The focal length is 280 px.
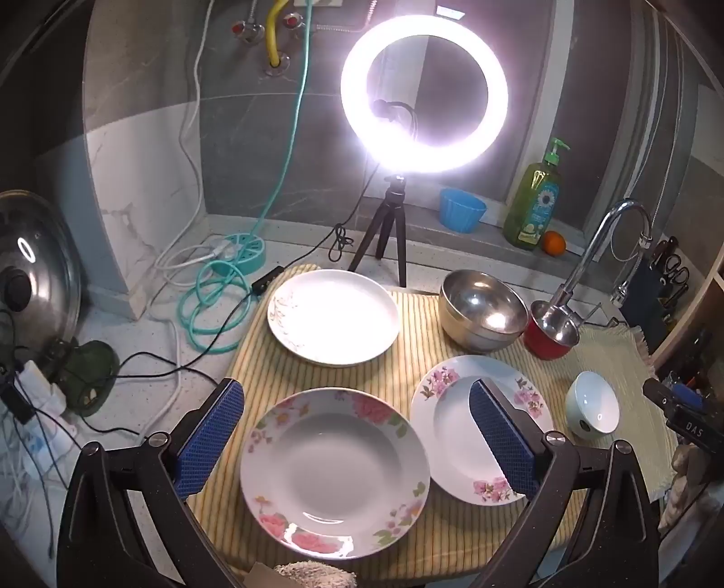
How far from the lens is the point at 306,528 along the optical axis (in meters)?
0.18

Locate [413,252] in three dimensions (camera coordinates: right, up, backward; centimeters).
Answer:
(11.9, 10.0, -58.0)

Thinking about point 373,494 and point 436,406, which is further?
point 436,406

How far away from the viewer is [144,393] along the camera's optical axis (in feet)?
0.91

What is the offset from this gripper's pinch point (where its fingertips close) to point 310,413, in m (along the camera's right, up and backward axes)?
(-0.049, -0.082, -0.132)

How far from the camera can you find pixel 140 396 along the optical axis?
0.27m

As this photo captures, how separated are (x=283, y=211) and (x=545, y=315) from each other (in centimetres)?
55.9

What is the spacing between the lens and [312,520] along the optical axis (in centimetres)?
19.1

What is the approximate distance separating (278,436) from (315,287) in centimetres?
23.5

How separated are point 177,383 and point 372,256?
1.475 feet

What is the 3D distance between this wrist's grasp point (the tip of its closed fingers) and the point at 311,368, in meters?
0.21

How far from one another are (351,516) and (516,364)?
0.32 metres

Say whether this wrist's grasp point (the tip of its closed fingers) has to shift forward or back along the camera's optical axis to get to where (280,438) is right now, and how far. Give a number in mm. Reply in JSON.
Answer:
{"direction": "forward", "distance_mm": 110}

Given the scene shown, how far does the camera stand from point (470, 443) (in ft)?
0.88

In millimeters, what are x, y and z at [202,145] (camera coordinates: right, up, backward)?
(-334, 328, -455)

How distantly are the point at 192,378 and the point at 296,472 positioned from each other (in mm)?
195

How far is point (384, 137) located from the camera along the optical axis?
35.1 cm

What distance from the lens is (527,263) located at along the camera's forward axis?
574 millimetres

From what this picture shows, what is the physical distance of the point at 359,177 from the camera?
498 millimetres

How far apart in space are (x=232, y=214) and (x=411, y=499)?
62.3 cm

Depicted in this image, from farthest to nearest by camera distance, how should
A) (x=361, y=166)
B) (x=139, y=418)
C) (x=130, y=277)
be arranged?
1. (x=361, y=166)
2. (x=130, y=277)
3. (x=139, y=418)

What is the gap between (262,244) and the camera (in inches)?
20.63

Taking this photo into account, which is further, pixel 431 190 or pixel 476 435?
pixel 431 190

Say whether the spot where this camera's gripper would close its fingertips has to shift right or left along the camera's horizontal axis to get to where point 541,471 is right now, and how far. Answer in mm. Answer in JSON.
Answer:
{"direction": "right", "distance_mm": 52}

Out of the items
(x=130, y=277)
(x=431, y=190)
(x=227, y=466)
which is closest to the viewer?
(x=227, y=466)

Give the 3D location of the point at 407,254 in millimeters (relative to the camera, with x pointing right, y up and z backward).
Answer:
(107, 96, -584)
